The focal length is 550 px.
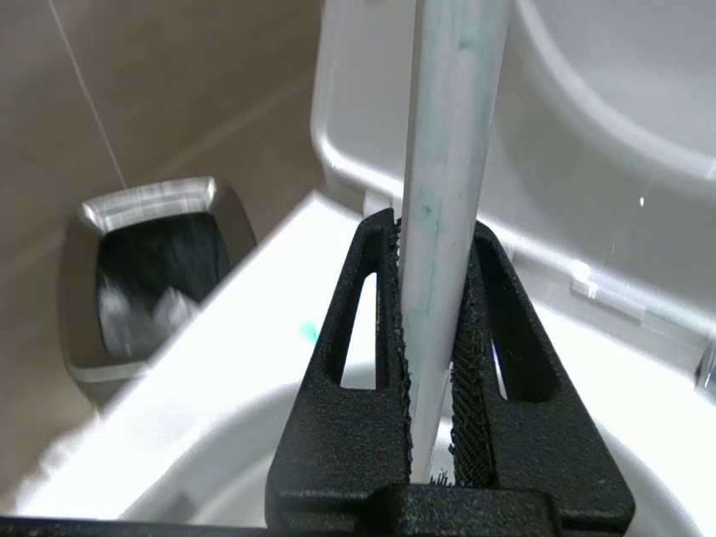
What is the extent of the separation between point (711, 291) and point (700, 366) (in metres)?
0.050

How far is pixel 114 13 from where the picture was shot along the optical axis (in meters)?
0.513

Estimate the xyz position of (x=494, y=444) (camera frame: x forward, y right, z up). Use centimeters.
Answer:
(7.4, 1.9, -2.4)

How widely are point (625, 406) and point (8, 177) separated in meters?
0.544

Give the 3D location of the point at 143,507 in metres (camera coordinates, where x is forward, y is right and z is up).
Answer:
(0.262, -0.103, -0.114)

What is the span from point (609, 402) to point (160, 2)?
0.544 meters

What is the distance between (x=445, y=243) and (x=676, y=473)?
0.816 ft

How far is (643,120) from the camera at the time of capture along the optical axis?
237 millimetres

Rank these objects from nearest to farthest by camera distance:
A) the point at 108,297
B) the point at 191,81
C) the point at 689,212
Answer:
the point at 689,212, the point at 108,297, the point at 191,81

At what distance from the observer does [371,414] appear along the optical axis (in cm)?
7.9

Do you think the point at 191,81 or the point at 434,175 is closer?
the point at 434,175

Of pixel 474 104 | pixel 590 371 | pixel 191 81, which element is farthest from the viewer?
pixel 191 81

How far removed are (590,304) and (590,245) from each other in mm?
41

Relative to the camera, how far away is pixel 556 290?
310mm

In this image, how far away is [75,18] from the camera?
19.19 inches

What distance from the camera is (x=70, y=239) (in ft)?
1.759

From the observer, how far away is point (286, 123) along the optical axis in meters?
0.792

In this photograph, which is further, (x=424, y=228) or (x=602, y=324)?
(x=602, y=324)

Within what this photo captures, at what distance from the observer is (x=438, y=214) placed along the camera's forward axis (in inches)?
3.40

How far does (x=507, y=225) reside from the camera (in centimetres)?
30.3

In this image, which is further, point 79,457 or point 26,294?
point 26,294

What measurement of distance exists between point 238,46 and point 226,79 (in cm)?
4.3

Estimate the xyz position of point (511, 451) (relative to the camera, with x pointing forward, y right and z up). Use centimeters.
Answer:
(7.3, 2.1, -2.5)
